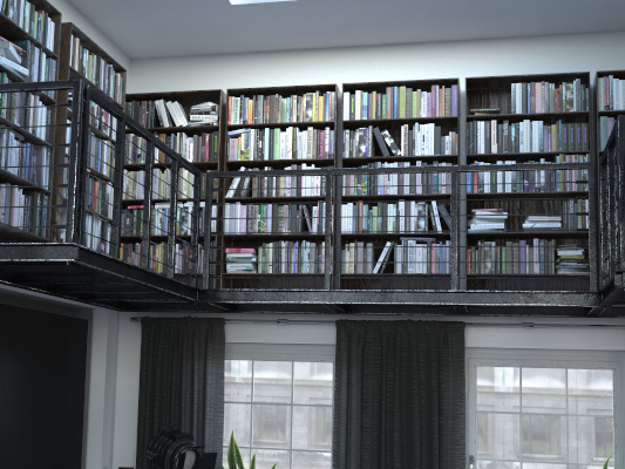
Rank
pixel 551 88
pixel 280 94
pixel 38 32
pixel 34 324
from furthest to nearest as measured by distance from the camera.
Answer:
pixel 280 94, pixel 551 88, pixel 34 324, pixel 38 32

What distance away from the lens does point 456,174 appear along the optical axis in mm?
6996

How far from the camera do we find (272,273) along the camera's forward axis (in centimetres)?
777

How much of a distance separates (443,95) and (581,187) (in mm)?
1172

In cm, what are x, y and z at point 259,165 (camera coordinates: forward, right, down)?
(808, -41, -53)

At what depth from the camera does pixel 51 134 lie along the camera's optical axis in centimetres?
632

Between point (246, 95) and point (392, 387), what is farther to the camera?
point (246, 95)

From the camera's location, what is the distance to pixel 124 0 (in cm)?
725

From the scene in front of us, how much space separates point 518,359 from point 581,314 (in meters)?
0.56

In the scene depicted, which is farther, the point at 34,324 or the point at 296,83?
the point at 296,83

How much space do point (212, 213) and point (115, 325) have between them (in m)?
1.21

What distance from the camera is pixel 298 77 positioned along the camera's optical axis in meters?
8.27

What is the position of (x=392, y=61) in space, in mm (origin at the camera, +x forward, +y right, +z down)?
(8158, 608, -1336)

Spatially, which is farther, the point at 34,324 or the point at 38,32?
the point at 34,324

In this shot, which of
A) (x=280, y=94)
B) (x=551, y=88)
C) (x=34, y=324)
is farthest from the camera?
(x=280, y=94)

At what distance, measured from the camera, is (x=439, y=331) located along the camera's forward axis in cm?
769

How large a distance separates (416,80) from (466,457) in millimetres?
2796

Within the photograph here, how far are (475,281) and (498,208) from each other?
0.57 m

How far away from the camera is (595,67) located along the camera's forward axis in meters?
7.89

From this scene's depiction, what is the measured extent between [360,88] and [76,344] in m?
2.89

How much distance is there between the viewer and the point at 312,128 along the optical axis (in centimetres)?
791

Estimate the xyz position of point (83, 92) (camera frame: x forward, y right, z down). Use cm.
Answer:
(523, -117, -73)

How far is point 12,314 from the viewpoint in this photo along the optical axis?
21.7 feet
